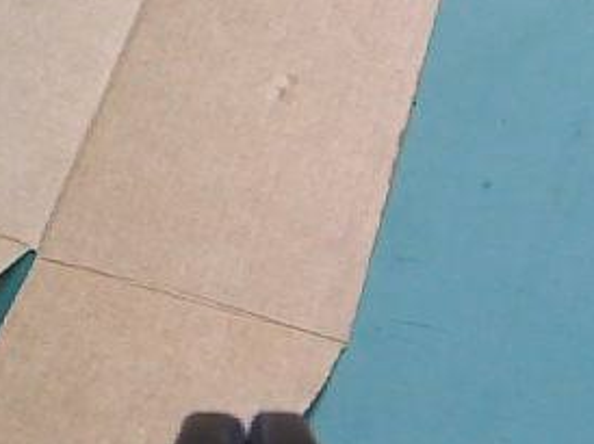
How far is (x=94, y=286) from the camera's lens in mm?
319

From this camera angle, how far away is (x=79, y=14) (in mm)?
369

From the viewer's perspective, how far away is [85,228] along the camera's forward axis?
329 millimetres

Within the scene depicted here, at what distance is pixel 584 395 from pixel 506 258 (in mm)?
47

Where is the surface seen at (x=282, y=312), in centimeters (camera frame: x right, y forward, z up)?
(-0.4, 31.9, -2.7)

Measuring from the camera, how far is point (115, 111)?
351mm

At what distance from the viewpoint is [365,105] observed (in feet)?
1.171

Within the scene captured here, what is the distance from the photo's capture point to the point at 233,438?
0.110 m

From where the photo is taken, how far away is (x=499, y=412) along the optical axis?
1.013 feet

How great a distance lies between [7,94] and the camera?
35.0 cm

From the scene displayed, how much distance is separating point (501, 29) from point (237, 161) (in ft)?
0.351

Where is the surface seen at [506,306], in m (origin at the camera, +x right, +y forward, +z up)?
(0.062, 0.325, -0.025)

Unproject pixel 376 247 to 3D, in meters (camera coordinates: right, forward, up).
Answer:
(0.024, 0.332, -0.008)

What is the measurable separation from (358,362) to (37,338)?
9.3 cm

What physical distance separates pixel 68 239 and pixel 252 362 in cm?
7.1

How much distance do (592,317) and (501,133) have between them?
2.68 inches

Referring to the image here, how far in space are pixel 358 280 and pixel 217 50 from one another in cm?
9.8

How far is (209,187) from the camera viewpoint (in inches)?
13.33
